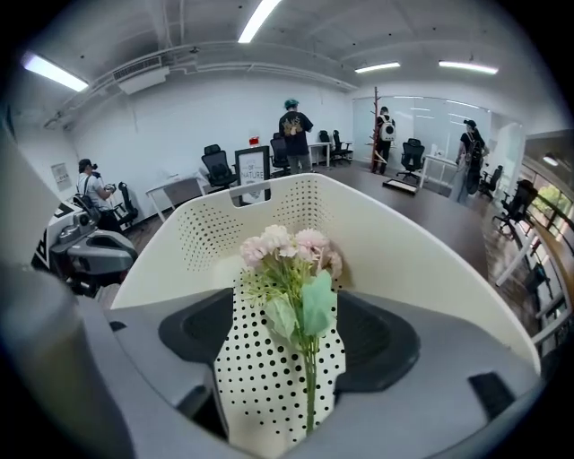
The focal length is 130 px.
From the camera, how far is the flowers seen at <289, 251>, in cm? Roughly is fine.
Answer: ~18 centimetres
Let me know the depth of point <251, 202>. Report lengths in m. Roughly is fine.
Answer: ~0.48 metres
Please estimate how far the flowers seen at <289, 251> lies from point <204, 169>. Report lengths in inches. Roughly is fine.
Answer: ~137 inches
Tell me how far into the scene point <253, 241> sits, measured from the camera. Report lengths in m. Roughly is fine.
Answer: ~0.18 metres
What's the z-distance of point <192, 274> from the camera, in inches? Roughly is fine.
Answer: ~7 inches
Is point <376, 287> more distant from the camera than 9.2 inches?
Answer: No
